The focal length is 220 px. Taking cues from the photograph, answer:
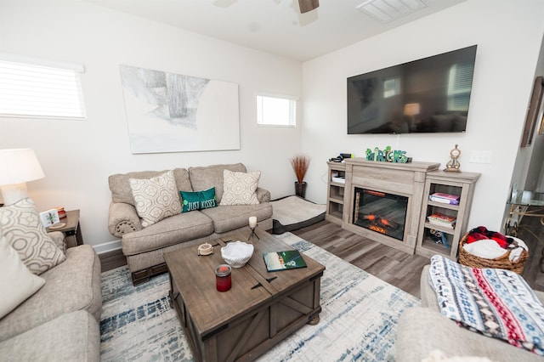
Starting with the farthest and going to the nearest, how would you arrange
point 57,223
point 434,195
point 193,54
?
point 193,54 > point 434,195 > point 57,223

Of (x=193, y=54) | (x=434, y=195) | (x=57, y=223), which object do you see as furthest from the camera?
(x=193, y=54)

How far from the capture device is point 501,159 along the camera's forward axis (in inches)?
83.3

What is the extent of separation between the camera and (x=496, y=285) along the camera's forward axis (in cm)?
120

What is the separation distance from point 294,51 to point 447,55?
2.05 meters

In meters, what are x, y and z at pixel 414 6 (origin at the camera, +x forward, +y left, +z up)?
(2.23, -1.47, 1.80)

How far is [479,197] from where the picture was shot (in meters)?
2.26

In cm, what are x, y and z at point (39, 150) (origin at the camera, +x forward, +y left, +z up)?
(216, 232, 30)

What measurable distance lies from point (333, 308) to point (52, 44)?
3504 millimetres

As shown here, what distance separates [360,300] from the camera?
1.76m

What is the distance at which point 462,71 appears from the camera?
6.97 ft

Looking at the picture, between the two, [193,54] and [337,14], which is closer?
[337,14]

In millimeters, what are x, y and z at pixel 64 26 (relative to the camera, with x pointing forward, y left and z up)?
(2119, 2038, 1513)

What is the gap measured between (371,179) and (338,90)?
63.7 inches

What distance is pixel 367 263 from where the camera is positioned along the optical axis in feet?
7.47

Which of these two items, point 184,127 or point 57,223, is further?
point 184,127

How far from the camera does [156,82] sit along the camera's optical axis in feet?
8.62

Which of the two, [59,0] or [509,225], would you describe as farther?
[509,225]

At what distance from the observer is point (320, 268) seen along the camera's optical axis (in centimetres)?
148

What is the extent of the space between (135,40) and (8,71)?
1159 mm

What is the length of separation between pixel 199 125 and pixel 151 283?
200cm

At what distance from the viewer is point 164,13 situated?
239 cm

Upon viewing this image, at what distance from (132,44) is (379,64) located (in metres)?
3.08
